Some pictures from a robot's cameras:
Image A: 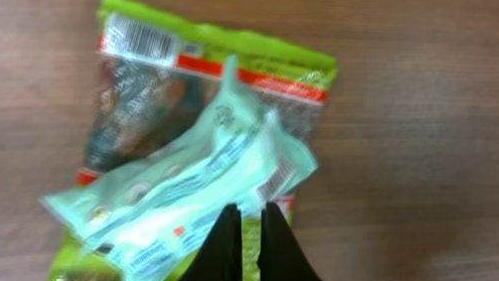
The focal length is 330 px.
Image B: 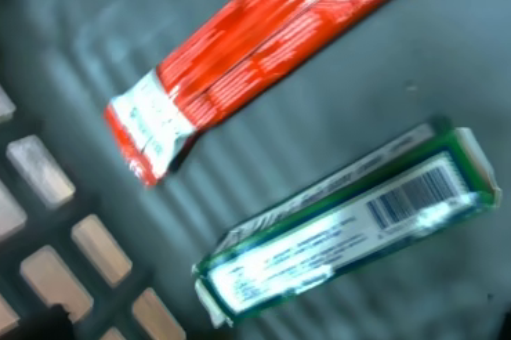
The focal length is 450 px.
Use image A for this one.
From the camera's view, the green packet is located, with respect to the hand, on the left.
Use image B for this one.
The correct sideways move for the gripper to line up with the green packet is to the right.
